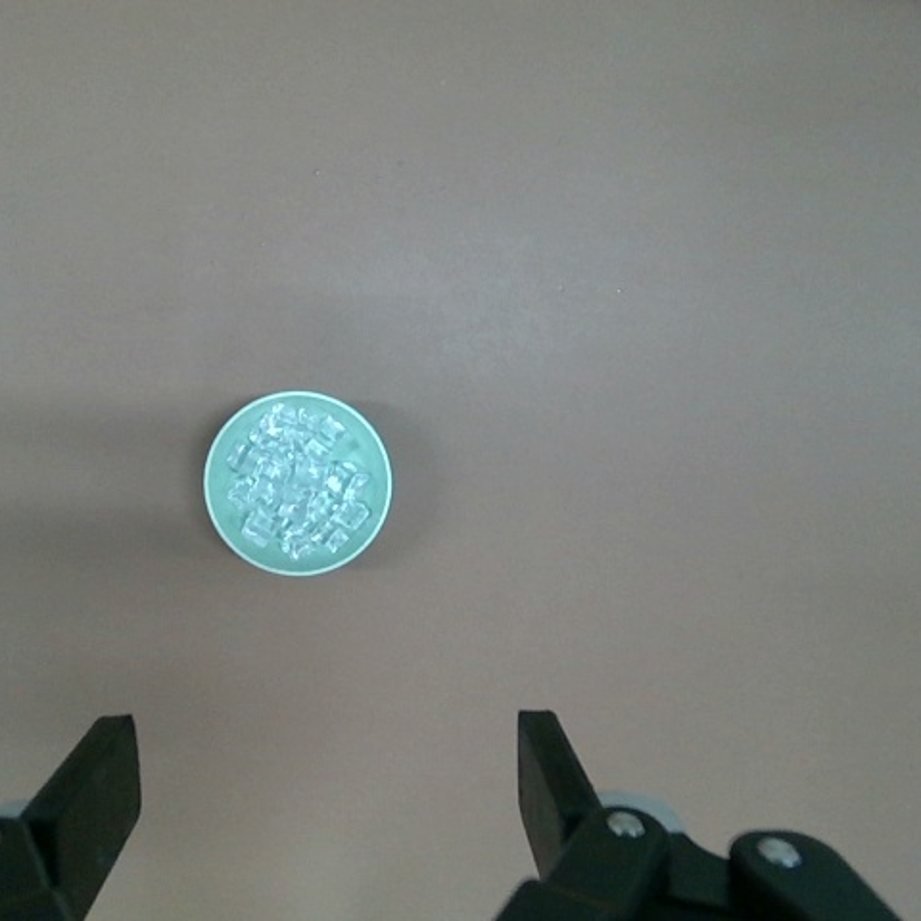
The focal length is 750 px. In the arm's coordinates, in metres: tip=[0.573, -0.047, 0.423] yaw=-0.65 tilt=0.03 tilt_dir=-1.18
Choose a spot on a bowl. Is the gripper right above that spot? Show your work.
Bowl: pixel (361, 446)
Where the gripper would land: (344, 472)
Error right in the picture ≈ 0.013 m
Error up in the picture ≈ 0.020 m
Picture right, in the arm's axes = (cos(yaw), sin(yaw)) = (cos(-0.65), sin(-0.65)) = (0.796, -0.605)
Picture up, in the arm's axes = (-sin(yaw), cos(yaw)) = (0.605, 0.796)
Move = error right × picture right + error up × picture up = 0.013 × (0.796, -0.605) + 0.020 × (0.605, 0.796) = (0.022, 0.008) m
Goal = tip + move = (0.573, -0.047) + (0.022, 0.008) = (0.595, -0.039) m
Length of the move = √(0.022² + 0.008²) = 0.023 m
Lined up (within 0.02 m)? 0.023 ≥ 0.02, so no
